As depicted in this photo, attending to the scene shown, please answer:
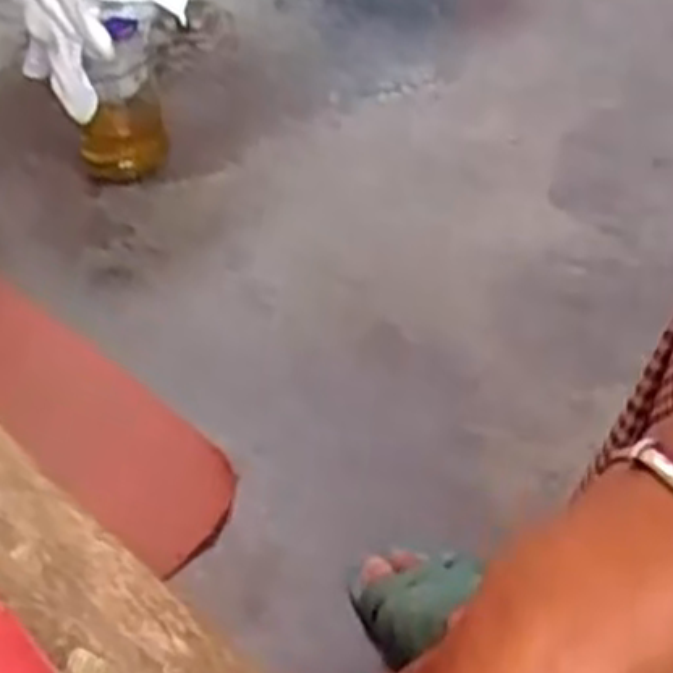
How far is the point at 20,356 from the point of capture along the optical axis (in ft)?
3.425

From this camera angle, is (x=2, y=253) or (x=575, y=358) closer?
(x=575, y=358)

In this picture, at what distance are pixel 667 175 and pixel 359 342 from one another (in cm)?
40.8

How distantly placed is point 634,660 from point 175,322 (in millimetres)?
787

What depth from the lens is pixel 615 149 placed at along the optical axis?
4.075 feet

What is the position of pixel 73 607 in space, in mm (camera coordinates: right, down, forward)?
(-65, 67, 297)

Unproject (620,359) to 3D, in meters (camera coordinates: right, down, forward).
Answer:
(0.247, 0.020, 1.008)

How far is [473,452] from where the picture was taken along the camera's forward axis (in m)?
0.928

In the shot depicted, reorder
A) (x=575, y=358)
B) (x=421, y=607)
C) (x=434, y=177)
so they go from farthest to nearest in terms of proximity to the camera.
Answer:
(x=434, y=177) → (x=575, y=358) → (x=421, y=607)

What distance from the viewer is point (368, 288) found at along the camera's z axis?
1055 millimetres

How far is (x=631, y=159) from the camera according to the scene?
123.5 centimetres

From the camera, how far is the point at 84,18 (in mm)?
1042

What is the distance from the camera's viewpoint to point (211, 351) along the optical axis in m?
1.002

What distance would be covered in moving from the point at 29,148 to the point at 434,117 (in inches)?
17.56

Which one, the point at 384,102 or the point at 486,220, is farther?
the point at 384,102

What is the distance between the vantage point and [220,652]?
285 millimetres

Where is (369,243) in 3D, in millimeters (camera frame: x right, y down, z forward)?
(32, -88, 1106)

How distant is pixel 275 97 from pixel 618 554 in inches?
42.06

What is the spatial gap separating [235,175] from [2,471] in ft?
2.920

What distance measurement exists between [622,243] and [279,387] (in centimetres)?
37.6

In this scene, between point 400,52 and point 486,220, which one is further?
point 400,52

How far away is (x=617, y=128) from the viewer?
1.252 meters

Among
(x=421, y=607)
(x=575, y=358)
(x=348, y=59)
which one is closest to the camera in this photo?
(x=421, y=607)
